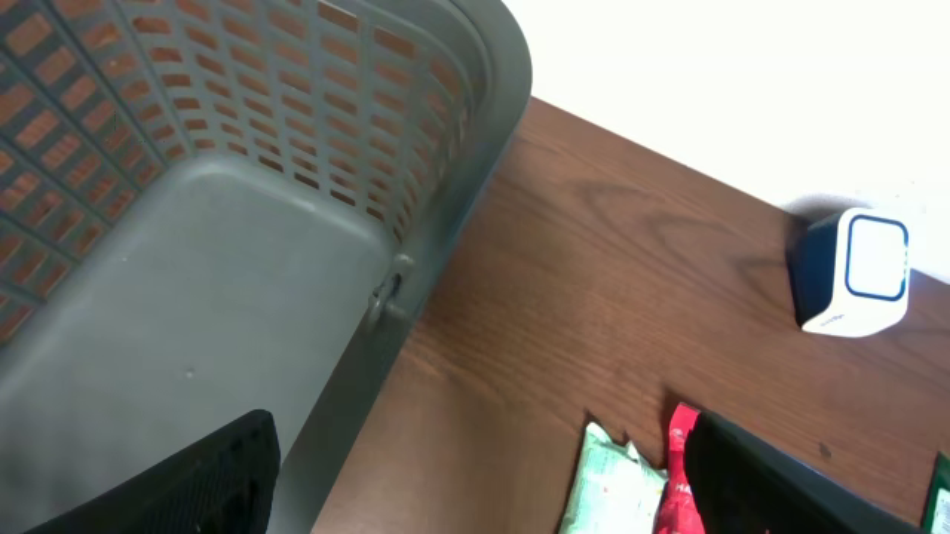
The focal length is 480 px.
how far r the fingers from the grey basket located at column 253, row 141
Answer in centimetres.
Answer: 41.7
